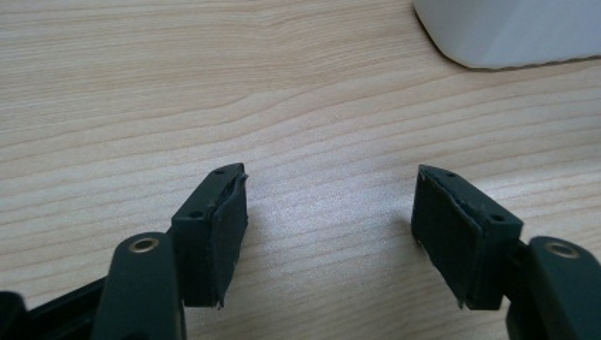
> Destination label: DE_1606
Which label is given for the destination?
DE_1606
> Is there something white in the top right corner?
Yes, there is.
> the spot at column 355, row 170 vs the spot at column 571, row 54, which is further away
spot at column 571, row 54
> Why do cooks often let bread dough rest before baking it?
Resting gives the yeast time to make gas so the dough rises.
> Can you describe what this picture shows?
Two black gripper fingers are open over a light wood-grain surface, with part of a smooth white object at the top right.
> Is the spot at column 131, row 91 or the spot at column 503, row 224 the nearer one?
spot at column 503, row 224
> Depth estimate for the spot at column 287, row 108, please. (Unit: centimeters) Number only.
13.3
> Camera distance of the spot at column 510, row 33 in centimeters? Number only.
12.7
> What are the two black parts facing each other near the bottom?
The gripper's fingers
